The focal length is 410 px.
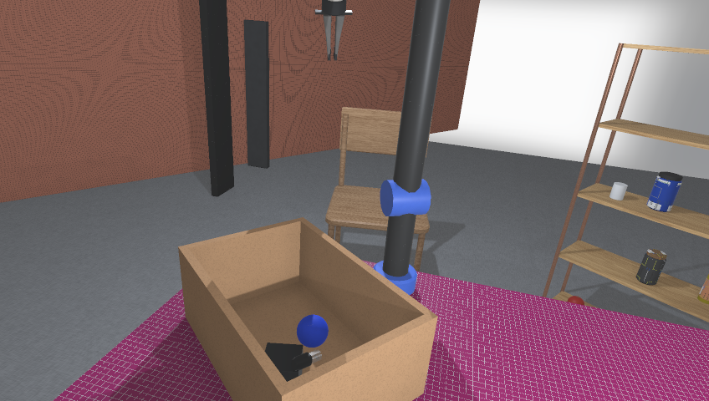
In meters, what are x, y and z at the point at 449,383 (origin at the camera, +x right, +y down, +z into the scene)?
(0.124, 0.238, 0.538)

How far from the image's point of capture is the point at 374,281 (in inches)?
21.26

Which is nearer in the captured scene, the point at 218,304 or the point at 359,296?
the point at 218,304

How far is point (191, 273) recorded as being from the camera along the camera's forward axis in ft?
1.771

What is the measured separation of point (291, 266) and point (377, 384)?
296 millimetres

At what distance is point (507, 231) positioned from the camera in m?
2.789

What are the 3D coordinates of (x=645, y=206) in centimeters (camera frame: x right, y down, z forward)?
(118.2, 2.5, 167.4)

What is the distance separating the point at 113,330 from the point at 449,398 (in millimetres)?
1610

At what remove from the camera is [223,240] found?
23.58 inches

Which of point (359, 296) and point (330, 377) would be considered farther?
point (359, 296)

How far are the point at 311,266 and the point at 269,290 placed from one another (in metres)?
0.083

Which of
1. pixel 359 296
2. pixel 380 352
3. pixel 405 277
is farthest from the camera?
pixel 405 277

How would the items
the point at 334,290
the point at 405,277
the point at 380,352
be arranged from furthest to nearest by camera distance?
the point at 405,277 → the point at 334,290 → the point at 380,352

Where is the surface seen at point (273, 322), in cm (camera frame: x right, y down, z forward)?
(-12.1, 18.2, 61.8)

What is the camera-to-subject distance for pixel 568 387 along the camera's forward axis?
0.547 meters

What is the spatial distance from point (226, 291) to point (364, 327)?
0.728ft

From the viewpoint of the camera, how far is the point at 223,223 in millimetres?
2595

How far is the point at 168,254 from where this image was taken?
7.276 feet

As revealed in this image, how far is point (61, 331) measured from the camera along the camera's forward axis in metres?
1.641

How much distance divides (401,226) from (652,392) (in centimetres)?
40.1

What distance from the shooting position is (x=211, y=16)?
2.546 metres

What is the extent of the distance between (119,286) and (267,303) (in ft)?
5.287
